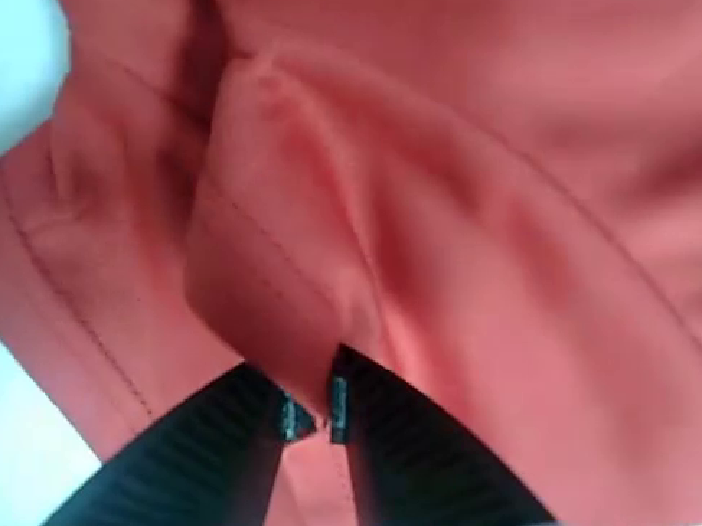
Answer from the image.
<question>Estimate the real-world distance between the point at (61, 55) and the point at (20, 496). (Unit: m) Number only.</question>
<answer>0.100</answer>
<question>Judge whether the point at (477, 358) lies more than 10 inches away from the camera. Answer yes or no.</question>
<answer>no</answer>
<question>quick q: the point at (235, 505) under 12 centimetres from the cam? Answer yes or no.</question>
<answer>yes</answer>
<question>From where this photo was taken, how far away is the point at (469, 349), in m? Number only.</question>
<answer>0.147</answer>
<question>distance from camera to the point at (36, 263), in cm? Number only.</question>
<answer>13.1</answer>
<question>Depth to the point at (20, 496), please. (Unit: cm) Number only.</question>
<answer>15.1</answer>
